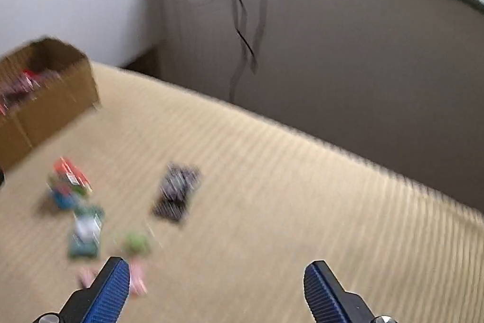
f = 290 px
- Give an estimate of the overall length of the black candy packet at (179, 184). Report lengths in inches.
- 2.0 inches.
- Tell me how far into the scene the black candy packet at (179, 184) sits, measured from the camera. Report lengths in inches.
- 9.7 inches.
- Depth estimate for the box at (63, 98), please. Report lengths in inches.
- 10.7 inches.
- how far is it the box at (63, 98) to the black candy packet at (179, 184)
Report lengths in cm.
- 16.2 centimeters.
